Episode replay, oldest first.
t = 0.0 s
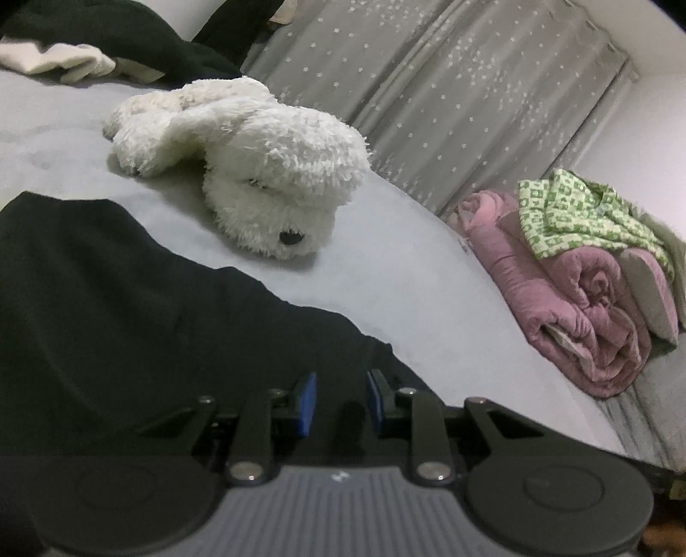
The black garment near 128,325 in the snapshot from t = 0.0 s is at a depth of 11 centimetres.
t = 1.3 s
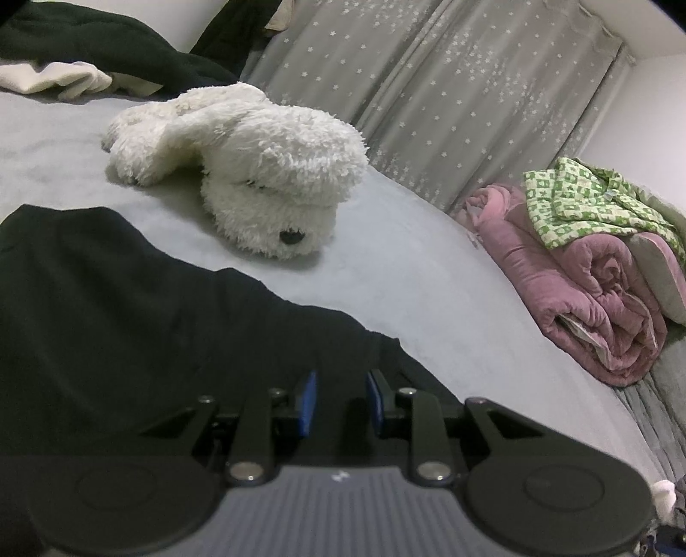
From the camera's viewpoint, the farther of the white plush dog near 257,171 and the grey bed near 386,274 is the grey bed.
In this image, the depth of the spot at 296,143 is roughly 20 centimetres.
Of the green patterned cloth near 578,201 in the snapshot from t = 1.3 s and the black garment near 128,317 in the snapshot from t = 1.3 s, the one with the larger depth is the green patterned cloth.
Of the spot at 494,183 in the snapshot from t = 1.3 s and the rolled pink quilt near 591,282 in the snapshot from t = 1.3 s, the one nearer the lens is the rolled pink quilt near 591,282 in the snapshot from t = 1.3 s.
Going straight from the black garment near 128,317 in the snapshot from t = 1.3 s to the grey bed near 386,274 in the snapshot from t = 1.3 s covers 27 centimetres.
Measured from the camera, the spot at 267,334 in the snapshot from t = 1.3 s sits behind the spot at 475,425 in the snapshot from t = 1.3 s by 9 centimetres.
